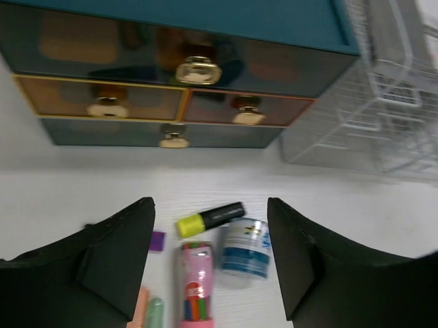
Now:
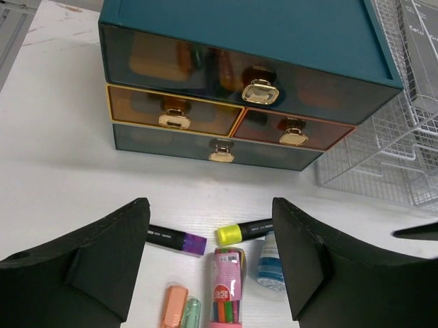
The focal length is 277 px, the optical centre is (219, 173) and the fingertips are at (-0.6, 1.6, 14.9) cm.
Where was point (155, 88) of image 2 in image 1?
[76, 75]
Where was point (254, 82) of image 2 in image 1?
[189, 60]
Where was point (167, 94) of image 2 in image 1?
[93, 81]
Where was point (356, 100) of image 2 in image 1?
[311, 71]
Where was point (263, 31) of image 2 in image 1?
out of view
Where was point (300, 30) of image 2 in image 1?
out of view
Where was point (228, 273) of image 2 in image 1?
[200, 269]
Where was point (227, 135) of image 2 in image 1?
[174, 119]
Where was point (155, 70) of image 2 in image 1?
[73, 54]
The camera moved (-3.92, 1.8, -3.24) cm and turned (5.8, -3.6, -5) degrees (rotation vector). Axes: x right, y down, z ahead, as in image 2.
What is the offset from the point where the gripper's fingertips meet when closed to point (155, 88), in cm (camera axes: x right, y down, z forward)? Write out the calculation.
In image 1: (76, 75)
Lens distortion: small
Corrected for the turn = (76, 75) rotated by (-5.8, 3.6, 5) degrees = (109, 97)
Disparity in x = 109 - 155 = -46 px
Pixels from centre = 109 - 219 = -110 px
Depth = (focal length × move right - pixels from centre × move ahead) / disparity = (277 × (-3.92) - (-110) × (-3.24)) / (-46) = (-1085.84 - 356.4) / (-46) = -1442.24 / (-46) = 31.4 cm
Right of the camera = (x - centre x) × depth / focal length = (155 - 219) × 31.4 / 277 = -7.3 cm
Down from the camera = (y - centre y) × depth / focal length = (88 - 173) × 31.4 / 277 = -9.6 cm
Offset = (right, down, depth) - fingertips = (-7.3, -9.6, 31.4) - (-0.6, 1.6, 14.9) = (-6.7, -11.2, 16.5) cm
Would closing now pinch that exact spot? no
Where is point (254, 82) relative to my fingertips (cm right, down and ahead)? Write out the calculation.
In image 1: (189, 60)
Lens distortion: small
Corrected for the turn = (189, 60) rotated by (-5.8, 3.6, 5) degrees = (216, 91)
Disparity in x = 216 - 254 = -38 px
Pixels from centre = 216 - 219 = -3 px
Depth = (focal length × move right - pixels from centre × move ahead) / disparity = (277 × (-3.92) - (-3) × (-3.24)) / (-38) = (-1085.84 - 9.72) / (-38) = -1095.56 / (-38) = 28.8 cm
Right of the camera = (x - centre x) × depth / focal length = (254 - 219) × 28.8 / 277 = 3.6 cm
Down from the camera = (y - centre y) × depth / focal length = (82 - 173) × 28.8 / 277 = -9.5 cm
Offset = (right, down, depth) - fingertips = (3.6, -9.5, 28.8) - (-0.6, 1.6, 14.9) = (4.2, -11.1, 13.9) cm
Would closing now pinch that exact spot? no
